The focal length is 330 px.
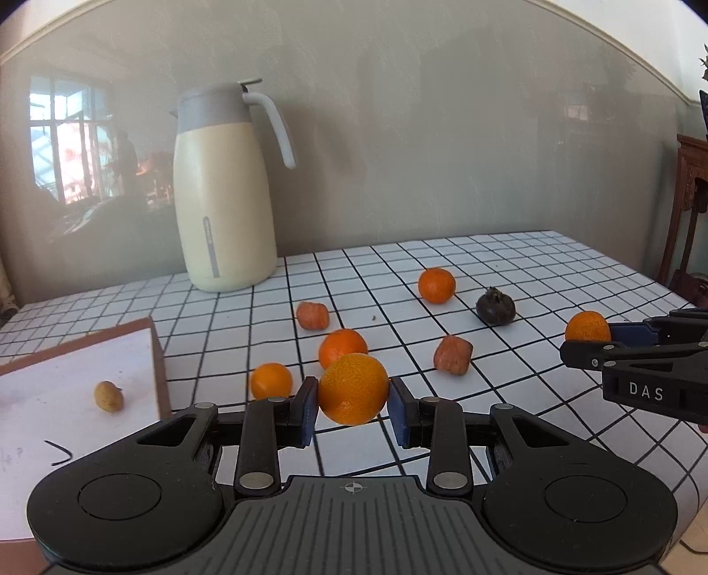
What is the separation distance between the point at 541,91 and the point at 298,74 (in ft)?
1.678

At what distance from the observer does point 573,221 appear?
2.249 feet

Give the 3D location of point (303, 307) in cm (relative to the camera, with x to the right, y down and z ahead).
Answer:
(-5.0, 0.1, 32.9)

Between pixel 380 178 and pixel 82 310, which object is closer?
pixel 82 310

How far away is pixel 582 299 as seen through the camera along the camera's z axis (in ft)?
1.204

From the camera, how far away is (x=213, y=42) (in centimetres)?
37.6

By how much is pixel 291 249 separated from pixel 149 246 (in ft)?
0.859

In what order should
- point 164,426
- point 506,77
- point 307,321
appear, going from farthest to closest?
point 506,77 → point 307,321 → point 164,426

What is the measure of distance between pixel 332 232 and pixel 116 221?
1.313 ft

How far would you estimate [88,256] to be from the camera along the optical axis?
18.67 inches

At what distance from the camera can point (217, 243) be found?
0.388 m

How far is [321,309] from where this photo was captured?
33.3 centimetres

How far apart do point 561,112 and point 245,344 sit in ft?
2.598

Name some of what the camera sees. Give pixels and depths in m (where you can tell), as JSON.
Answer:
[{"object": "white floor", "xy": [70, 381]}, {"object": "dark round fruit", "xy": [496, 306], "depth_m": 0.320}, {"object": "cream thermos jug", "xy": [223, 190], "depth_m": 0.368}, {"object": "small brownish fruit", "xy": [108, 396], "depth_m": 0.213}, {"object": "cloth", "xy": [221, 333], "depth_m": 0.339}]

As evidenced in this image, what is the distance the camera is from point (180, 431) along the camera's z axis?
3.16 inches

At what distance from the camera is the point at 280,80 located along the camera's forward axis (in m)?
0.437

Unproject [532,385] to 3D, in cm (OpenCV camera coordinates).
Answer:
(15.0, 6.6, 24.4)

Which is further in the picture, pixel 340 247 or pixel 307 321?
pixel 340 247
